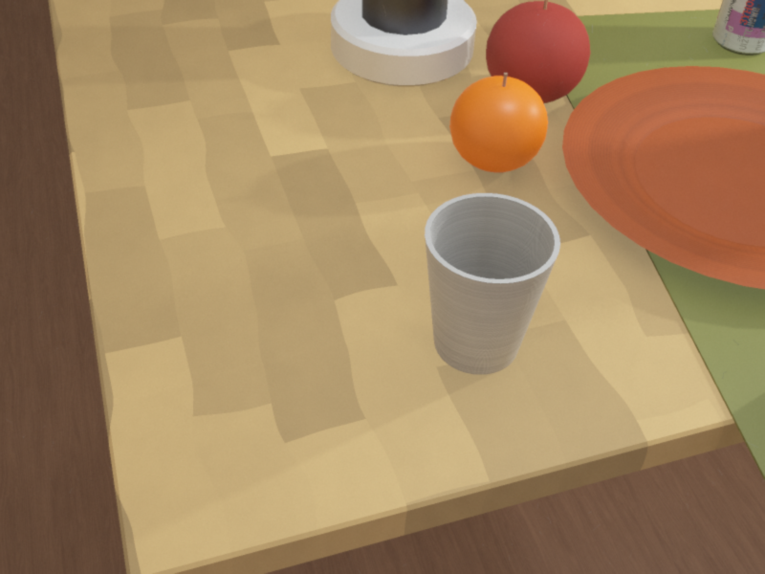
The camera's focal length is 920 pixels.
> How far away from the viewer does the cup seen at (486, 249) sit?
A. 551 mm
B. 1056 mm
A.
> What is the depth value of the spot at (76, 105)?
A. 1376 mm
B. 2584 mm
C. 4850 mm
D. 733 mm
D.
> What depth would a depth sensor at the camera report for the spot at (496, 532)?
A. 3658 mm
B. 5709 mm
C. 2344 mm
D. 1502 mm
D.
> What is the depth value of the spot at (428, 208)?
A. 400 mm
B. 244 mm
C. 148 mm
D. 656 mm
D.
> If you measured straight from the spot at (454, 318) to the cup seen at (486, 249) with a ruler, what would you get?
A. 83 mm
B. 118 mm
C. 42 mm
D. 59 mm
D.
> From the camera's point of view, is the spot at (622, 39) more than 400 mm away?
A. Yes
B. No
A.
